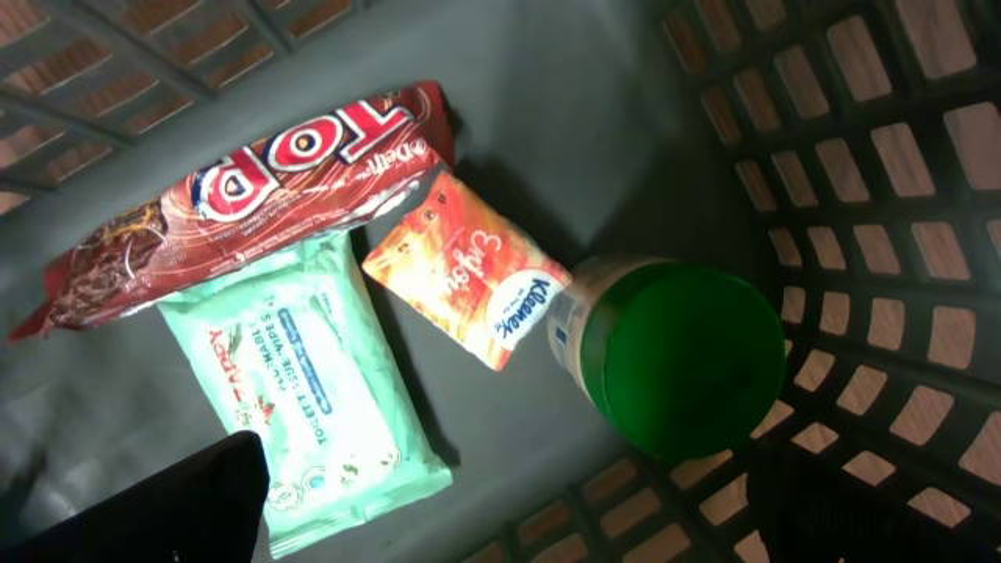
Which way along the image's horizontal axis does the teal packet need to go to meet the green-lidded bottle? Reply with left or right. Right
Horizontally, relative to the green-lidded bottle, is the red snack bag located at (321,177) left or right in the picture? Left
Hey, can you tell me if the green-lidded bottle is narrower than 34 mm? No
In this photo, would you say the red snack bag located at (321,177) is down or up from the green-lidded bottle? Up
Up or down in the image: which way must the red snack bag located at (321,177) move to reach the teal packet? Down
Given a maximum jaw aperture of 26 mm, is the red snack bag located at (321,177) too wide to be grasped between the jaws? Yes
